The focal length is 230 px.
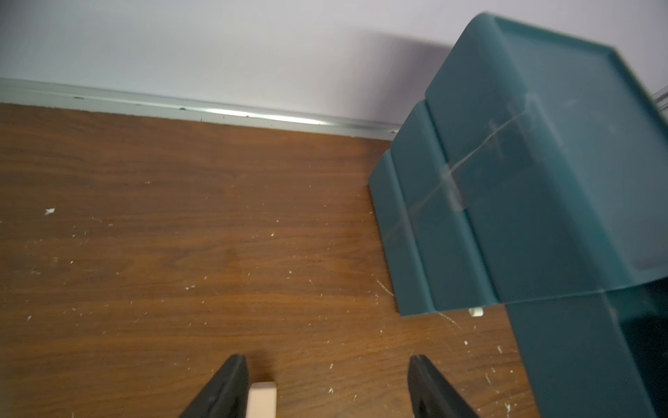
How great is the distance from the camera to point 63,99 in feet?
0.998

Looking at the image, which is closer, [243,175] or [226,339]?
[226,339]

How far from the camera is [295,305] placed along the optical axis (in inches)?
11.30

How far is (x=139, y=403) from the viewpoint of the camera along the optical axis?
219mm

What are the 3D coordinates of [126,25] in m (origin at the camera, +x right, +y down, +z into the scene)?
(-0.246, -0.216, 0.277)

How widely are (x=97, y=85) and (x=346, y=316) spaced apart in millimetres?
455

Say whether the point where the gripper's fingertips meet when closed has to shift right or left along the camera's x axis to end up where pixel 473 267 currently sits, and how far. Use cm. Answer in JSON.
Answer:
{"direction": "right", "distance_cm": 11.8}

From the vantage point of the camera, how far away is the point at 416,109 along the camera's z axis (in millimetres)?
261

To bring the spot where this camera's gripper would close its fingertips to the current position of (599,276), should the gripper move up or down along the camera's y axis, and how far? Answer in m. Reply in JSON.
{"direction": "up", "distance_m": 0.022}

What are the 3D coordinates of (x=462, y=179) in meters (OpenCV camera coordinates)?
(0.115, -0.034, 0.210)

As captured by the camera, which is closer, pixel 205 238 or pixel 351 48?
pixel 205 238

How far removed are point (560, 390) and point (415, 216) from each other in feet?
0.563

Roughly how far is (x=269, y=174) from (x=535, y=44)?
312mm

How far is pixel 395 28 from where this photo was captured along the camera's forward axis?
30.7cm

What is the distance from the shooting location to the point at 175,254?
0.272 meters

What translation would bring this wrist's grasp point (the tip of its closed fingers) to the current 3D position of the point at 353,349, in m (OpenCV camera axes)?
(0.022, 0.096, 0.190)

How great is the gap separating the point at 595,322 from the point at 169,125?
466 mm

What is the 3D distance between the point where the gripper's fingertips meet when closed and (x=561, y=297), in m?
0.149

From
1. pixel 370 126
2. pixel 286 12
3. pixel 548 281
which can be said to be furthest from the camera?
pixel 370 126

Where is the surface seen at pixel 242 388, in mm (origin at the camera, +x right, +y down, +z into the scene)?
(-34, 57, 85)

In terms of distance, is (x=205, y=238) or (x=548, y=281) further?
(x=205, y=238)

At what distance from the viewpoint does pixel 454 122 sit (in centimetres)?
21.5

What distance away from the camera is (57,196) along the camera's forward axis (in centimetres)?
26.3

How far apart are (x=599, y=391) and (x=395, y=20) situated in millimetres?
379

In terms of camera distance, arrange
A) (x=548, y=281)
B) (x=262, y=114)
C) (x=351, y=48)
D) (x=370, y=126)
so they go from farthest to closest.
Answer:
(x=370, y=126), (x=262, y=114), (x=351, y=48), (x=548, y=281)

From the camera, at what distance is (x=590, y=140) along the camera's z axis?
0.524 feet

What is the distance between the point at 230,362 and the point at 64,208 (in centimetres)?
32.3
